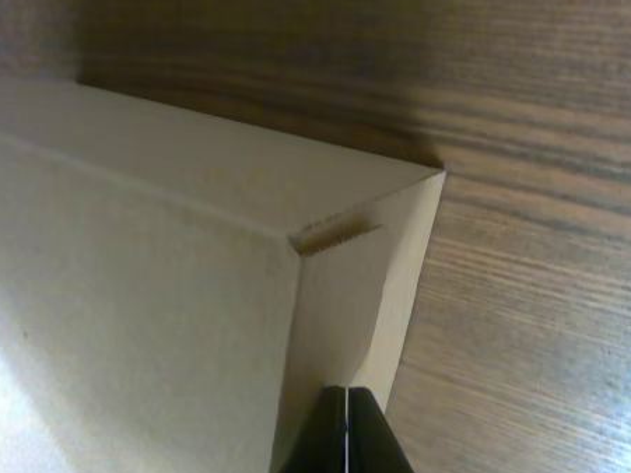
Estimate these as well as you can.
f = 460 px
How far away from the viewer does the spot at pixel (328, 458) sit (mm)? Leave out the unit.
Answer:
64
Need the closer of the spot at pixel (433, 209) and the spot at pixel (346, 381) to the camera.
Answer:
spot at pixel (346, 381)
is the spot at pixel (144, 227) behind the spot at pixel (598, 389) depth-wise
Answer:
no
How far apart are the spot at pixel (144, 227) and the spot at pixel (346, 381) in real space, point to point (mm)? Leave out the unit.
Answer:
60
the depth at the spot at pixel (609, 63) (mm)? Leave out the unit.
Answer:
126
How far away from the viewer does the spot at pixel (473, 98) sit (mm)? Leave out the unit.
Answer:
147
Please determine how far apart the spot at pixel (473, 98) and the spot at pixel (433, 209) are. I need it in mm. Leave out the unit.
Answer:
39
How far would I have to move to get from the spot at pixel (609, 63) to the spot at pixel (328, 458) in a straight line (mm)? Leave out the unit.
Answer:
133
